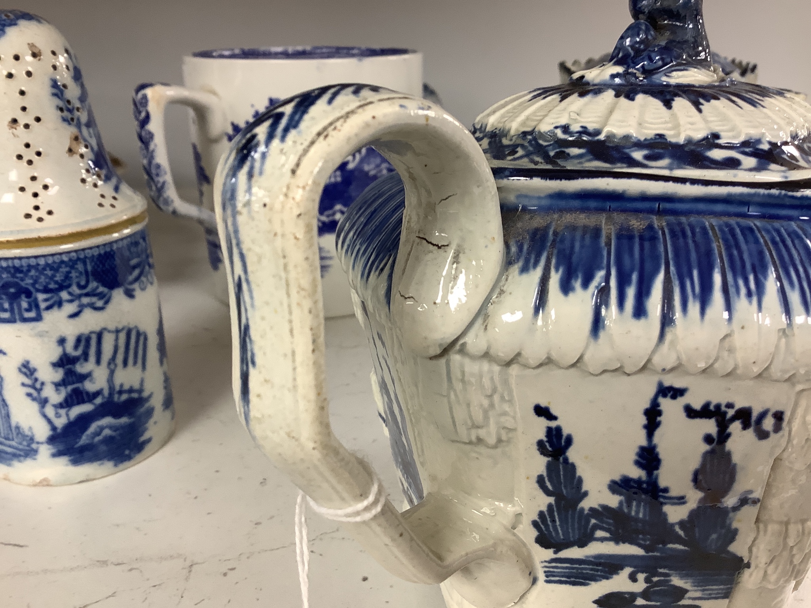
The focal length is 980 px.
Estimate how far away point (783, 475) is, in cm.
24.0
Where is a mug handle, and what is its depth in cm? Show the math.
Location: (157, 141)
Opposite edges: (170, 84), (176, 214)
Span in the image = √((176 - 170)² + (214 - 84)²) = 130 px
Physical span ≈ 6.0 cm
Depth = focal length · physical span / span in the image = 980 · 6.0 / 130 = 45.2 cm
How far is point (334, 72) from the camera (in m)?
0.447
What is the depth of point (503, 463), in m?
0.247
